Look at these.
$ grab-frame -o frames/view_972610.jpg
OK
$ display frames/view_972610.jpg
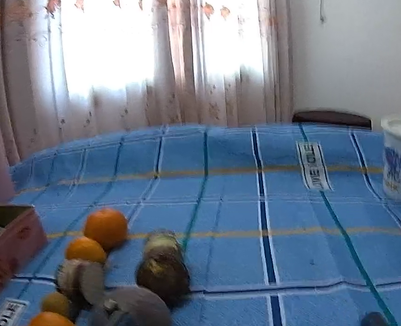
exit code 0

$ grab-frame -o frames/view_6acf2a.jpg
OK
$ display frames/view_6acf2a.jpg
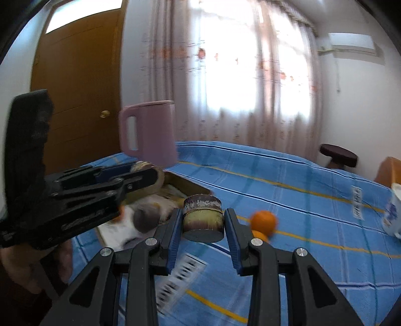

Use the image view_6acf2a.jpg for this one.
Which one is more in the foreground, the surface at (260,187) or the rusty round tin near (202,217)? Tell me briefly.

Should be the rusty round tin near (202,217).

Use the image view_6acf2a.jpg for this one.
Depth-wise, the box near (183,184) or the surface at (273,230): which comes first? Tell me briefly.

Should be the surface at (273,230).

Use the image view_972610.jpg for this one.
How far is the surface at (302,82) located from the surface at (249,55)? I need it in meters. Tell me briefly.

About 0.67 m apart.

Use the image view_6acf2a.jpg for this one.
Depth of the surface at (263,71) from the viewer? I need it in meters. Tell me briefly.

1.10 m from the camera.

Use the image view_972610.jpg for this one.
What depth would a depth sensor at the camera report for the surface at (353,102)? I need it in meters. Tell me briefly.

The surface at (353,102) sits about 2.17 m away.

